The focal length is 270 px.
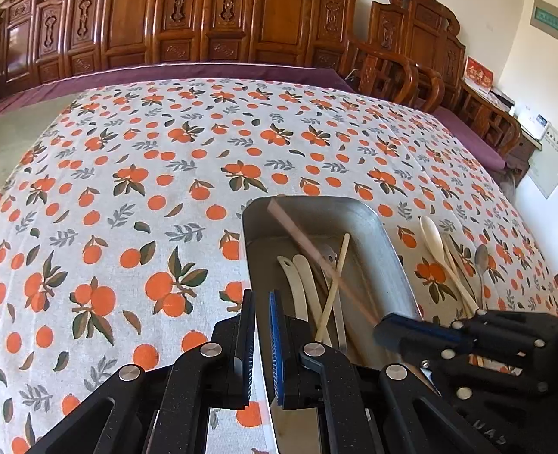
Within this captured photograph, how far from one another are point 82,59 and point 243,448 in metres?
1.489

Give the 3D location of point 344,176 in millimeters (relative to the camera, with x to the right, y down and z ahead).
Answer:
(90, -69, 352)

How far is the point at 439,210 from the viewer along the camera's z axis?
0.352m

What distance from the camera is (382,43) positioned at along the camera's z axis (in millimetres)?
1058

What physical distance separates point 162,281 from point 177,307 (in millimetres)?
28

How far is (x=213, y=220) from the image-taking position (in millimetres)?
262

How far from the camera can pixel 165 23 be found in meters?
0.842

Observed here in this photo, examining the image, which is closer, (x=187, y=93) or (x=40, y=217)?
(x=40, y=217)

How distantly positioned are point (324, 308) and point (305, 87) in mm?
549

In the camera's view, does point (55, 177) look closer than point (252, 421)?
No

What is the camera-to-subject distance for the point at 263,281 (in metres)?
0.226

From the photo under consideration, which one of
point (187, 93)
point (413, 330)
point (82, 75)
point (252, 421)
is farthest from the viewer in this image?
point (82, 75)

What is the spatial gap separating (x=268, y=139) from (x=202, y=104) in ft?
0.526

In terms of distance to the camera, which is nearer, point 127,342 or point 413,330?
point 413,330

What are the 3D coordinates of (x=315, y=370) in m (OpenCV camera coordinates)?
(0.012, 0.044, 0.073)

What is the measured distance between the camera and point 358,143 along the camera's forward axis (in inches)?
16.80

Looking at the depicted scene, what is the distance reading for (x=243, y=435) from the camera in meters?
0.141

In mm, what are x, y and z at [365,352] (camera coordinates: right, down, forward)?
(74, 104, 197)

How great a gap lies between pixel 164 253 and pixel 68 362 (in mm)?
135

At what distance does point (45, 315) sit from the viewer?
15.6 centimetres

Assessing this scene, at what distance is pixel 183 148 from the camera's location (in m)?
0.334

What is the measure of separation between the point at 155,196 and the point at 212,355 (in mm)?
237

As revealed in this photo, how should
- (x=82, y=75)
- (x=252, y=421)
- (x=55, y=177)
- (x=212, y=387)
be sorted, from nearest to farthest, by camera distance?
(x=212, y=387)
(x=252, y=421)
(x=55, y=177)
(x=82, y=75)
